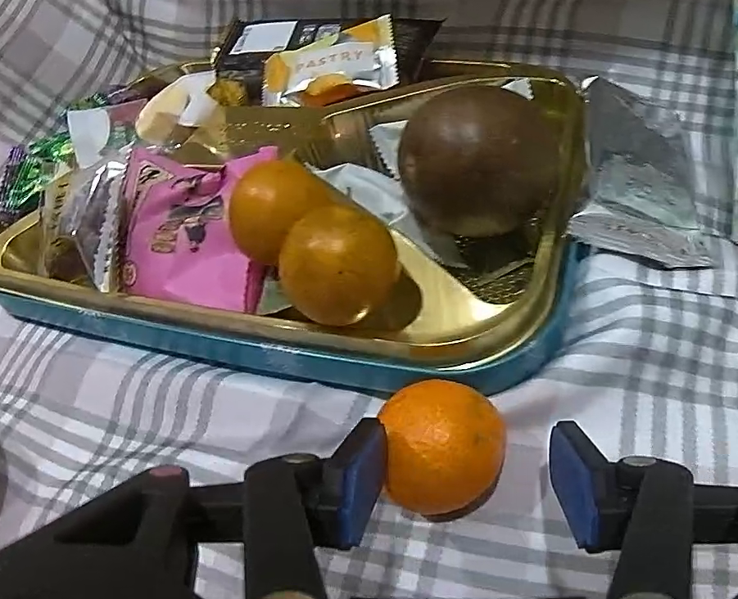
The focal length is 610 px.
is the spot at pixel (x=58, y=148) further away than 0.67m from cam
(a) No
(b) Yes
a
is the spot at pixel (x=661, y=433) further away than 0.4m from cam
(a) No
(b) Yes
a
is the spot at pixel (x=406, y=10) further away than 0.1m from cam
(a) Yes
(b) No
a
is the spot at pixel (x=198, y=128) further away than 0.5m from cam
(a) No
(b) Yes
a
